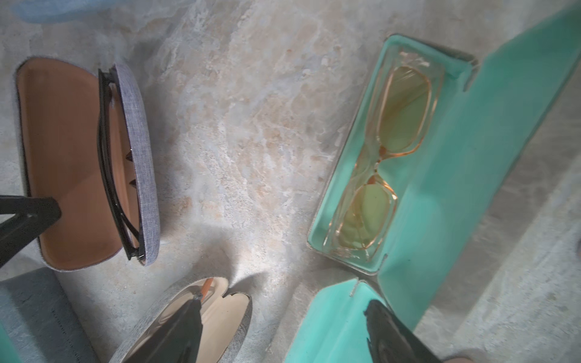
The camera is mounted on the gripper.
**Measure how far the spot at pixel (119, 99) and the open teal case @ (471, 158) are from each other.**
0.250 m

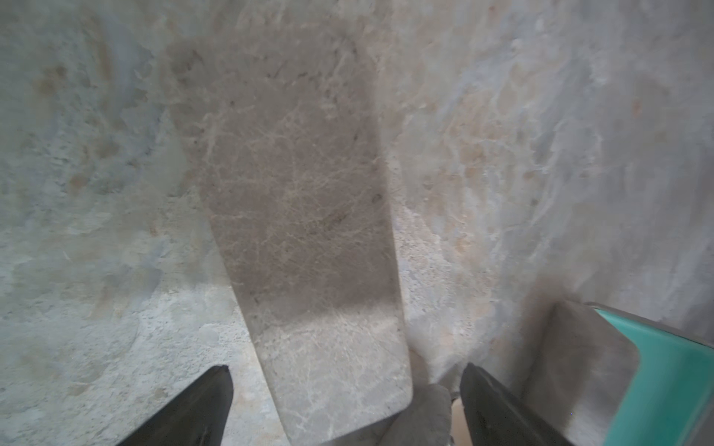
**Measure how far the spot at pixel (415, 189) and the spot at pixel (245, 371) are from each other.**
0.127 m

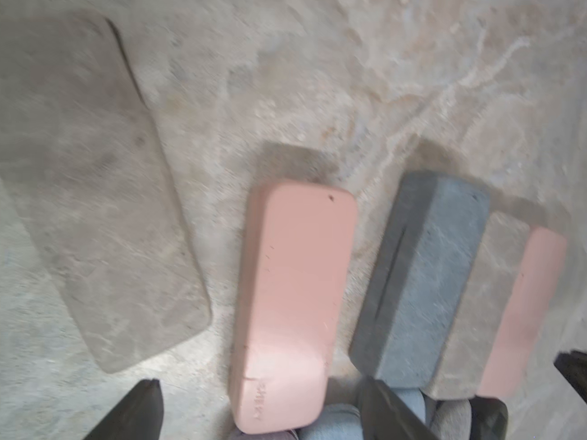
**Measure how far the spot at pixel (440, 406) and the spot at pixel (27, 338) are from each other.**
0.340 m

